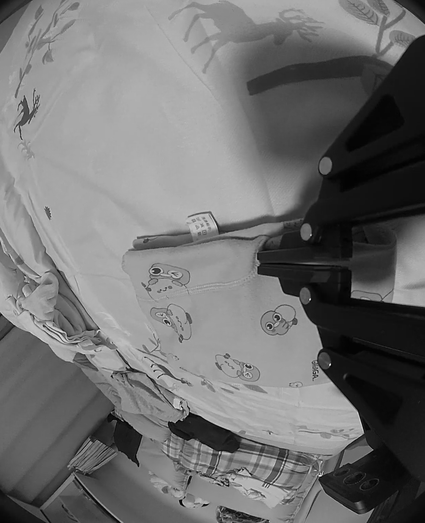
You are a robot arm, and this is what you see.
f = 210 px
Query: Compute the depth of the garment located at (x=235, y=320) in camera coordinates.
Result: Roughly 0.154m
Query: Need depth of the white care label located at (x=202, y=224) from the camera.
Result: Roughly 0.144m
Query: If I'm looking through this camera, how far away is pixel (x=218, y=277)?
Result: Roughly 0.139m
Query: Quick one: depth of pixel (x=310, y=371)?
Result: Roughly 0.156m
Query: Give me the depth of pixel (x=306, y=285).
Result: Roughly 0.078m
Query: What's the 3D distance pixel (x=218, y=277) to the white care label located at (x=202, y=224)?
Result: Roughly 0.038m
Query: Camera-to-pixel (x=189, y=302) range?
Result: Roughly 0.165m
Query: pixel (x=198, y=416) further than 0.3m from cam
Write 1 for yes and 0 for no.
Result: 1
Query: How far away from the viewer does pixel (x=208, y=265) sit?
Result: Roughly 0.138m
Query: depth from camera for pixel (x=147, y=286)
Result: Roughly 0.174m
